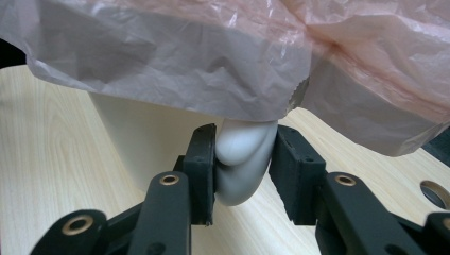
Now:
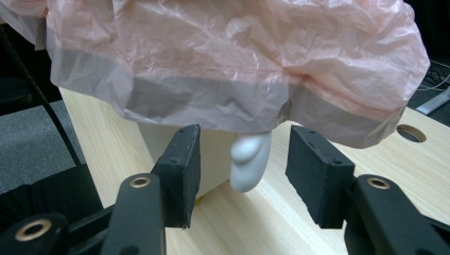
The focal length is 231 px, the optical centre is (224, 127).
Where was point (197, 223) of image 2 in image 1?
out of view
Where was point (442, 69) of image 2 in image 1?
hidden
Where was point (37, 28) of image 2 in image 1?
out of view
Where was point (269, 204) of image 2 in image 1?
out of view
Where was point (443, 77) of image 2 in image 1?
hidden
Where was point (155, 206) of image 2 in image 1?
on the gripper
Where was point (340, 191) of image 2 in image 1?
on the gripper
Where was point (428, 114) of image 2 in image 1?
hidden
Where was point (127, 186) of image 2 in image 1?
on the gripper
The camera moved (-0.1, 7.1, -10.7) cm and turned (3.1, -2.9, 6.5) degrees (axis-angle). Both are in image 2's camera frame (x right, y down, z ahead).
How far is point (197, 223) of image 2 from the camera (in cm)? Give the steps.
Match in image 1: out of view, so can't triangulate
Estimated depth: about 29.7 cm
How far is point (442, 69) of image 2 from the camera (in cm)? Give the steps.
Match in image 1: hidden, so can't triangulate
Estimated depth: about 181.5 cm
